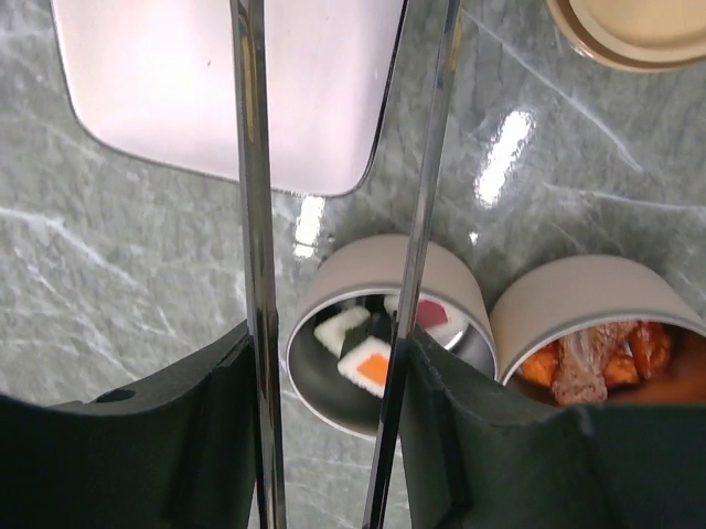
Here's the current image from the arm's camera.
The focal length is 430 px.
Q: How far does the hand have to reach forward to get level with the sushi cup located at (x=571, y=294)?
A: 5.0 cm
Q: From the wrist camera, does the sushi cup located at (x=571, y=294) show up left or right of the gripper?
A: right
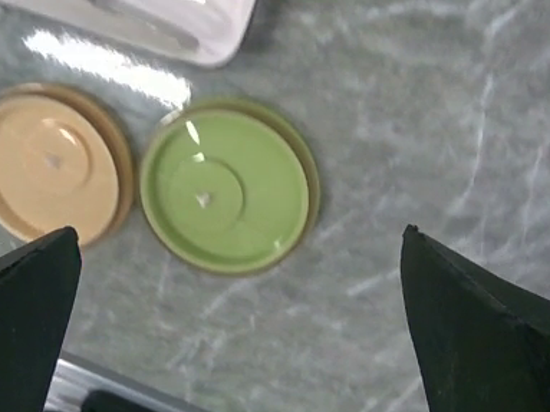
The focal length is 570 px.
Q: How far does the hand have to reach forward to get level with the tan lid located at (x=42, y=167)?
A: 15.5 cm
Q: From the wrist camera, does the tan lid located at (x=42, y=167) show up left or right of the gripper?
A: left
